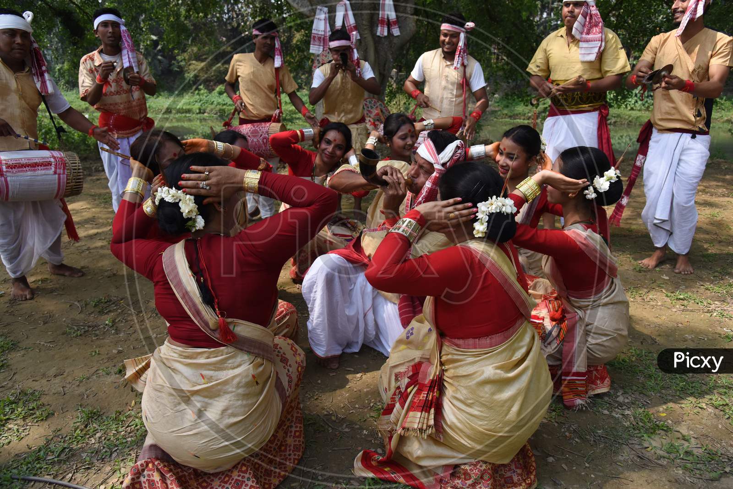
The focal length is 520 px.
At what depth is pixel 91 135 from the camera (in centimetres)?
511

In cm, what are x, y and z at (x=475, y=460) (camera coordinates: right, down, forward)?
(53, 105, 253)

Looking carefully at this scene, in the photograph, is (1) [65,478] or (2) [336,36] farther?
(2) [336,36]

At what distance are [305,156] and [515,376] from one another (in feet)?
10.0

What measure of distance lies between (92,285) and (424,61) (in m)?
4.49

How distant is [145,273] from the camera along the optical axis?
2580mm

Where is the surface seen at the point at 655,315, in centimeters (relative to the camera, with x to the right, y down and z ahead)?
(248, 60, 446)

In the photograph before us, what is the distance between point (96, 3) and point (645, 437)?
11023 millimetres

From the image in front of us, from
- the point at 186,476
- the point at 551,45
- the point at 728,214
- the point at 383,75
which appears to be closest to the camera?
the point at 186,476

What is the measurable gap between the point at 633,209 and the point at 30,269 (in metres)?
7.33

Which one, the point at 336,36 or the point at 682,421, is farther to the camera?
the point at 336,36

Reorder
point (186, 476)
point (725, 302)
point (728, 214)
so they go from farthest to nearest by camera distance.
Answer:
point (728, 214), point (725, 302), point (186, 476)

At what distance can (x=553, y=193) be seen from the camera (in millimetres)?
3309

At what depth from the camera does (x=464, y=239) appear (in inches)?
98.3

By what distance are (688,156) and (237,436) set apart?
5093mm

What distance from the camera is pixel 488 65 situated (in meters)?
10.9

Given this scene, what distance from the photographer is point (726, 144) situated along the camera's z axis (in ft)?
42.1

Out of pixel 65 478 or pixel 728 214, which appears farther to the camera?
pixel 728 214

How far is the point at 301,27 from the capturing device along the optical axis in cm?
1125

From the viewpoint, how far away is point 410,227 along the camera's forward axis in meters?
2.44

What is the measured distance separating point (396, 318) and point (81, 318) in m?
2.80

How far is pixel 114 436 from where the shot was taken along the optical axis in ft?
10.3

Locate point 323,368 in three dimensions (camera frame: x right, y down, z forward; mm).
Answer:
(-321, 918, 3871)
